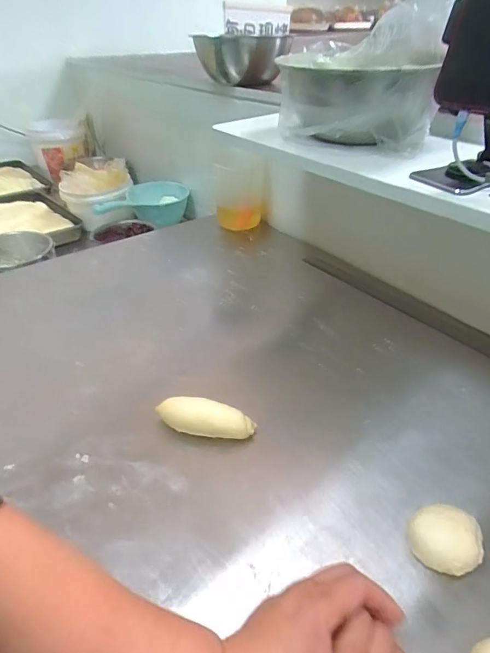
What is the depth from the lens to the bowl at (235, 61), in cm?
92.0
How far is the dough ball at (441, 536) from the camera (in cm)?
36.6
